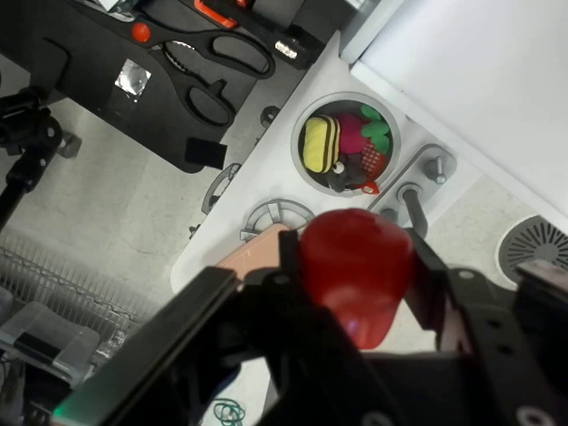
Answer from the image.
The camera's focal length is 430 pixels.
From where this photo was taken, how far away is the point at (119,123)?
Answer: 0.430 m.
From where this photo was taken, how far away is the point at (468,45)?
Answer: 0.246 m.
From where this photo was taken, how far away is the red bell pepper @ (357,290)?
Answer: 0.140 m.
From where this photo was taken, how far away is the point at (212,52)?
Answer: 0.385 m.
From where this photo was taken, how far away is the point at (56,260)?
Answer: 1.415 m.
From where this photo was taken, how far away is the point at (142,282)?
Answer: 1.407 m.
